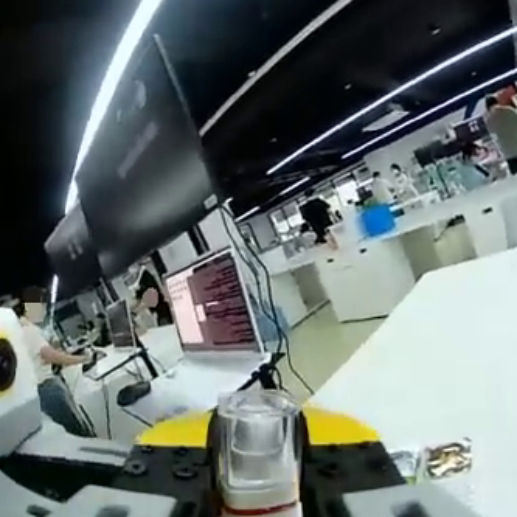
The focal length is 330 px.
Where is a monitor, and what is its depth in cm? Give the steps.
Location: (210, 303)
Edge pixels: (198, 261), (222, 350)
Size in the image = sqrt((222 - 198)^2 + (350 - 261)^2) = 92 px
Real size: about 20.9 cm
Depth = focal length * real size / size in the image = 330 * 20.9 / 92 = 75.0 cm
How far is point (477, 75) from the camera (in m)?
4.00
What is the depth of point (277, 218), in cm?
541.7
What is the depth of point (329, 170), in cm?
548.7
